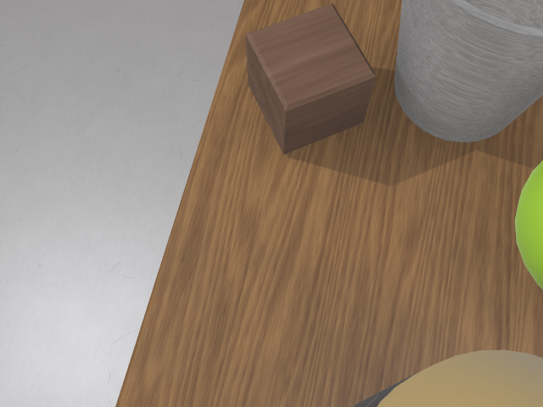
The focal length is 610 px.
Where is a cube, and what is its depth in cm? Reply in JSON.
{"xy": [309, 77], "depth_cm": 23.8}
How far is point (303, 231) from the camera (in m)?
0.256
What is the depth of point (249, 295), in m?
0.246
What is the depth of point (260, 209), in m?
0.260
